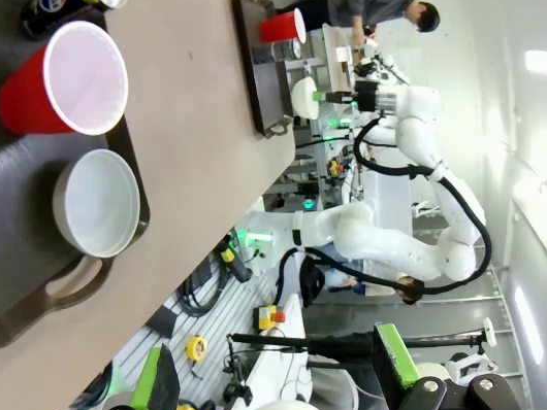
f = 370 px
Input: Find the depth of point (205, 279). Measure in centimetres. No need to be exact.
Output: 93
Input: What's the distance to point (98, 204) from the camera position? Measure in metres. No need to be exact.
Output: 0.40
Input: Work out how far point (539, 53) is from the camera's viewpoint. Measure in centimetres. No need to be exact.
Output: 271
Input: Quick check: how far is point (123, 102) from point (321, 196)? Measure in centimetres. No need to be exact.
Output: 256
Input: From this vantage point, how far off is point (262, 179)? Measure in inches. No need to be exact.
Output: 38
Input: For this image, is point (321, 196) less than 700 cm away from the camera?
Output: yep
